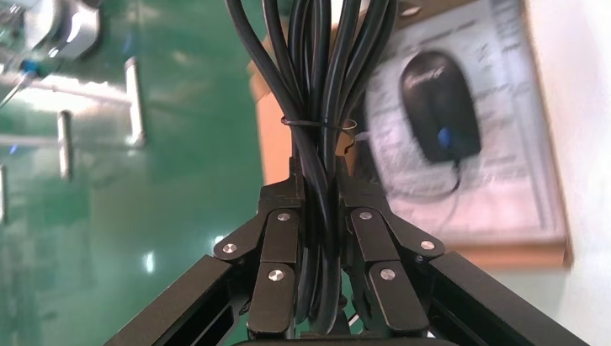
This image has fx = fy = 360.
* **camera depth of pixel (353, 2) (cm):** 12.3
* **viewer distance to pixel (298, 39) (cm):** 13.8
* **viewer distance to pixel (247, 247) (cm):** 10.6
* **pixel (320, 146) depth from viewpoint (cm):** 13.4
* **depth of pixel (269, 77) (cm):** 13.1
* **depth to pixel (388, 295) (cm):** 8.6
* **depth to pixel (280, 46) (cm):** 13.5
